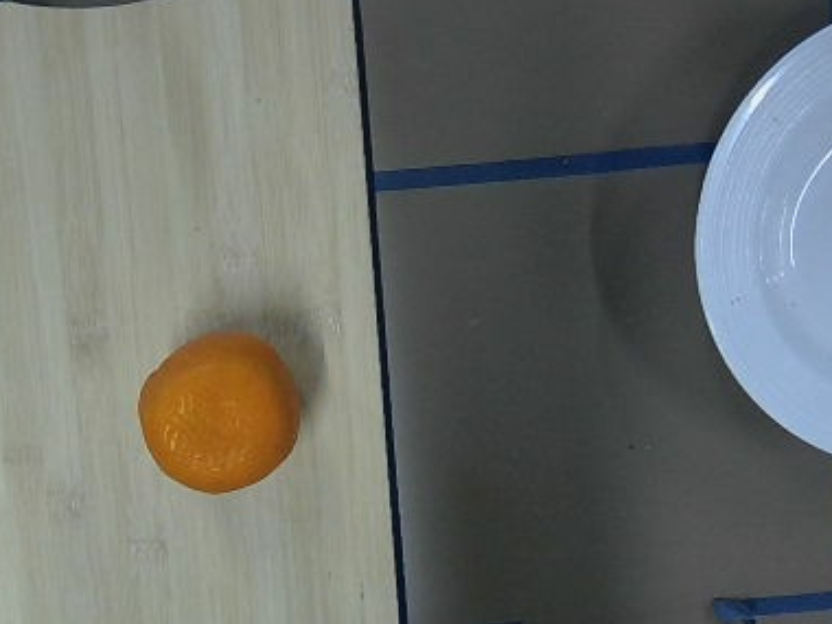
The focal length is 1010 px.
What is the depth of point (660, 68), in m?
0.500
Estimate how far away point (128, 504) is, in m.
0.513
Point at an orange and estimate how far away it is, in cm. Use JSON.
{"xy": [220, 403], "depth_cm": 43.9}
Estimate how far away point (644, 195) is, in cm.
50.8
